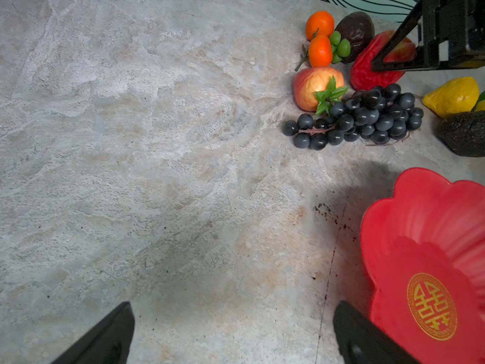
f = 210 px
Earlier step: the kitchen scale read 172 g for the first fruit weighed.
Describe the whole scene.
A mottled grey surface is mostly bare on the left, with a group of fruit including dark grapes and small orange fruits near the top right. A red dish with a petal-shaped rim and a gold emblem sits at the lower right. Dark gripper parts show along the bottom edge, and a black mechanical part reaches in at the top right.
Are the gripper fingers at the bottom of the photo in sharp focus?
No, the dark fingers at the bottom edge look blurry.
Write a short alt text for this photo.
A red petal-edged dish and a cluster of assorted fruit sit on a mottled grey surface.
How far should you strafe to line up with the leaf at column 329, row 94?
right 12 centimeters
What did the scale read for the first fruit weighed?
172 g
